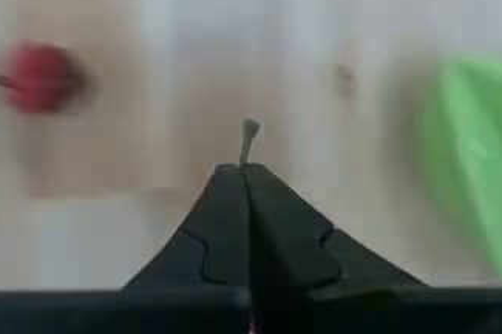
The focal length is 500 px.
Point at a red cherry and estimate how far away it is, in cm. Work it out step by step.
Position in the image: (44, 73)
Opposite edges: (6, 78), (82, 78)
Size in pixels = 82 - 6 = 76 px
Physical size: about 2.0 cm
Depth = focal length * physical size / size in pixels = 500 * 2.0 / 76 = 13.2 cm
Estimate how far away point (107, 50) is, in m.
0.14
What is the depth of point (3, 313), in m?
0.04
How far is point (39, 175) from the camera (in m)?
0.14
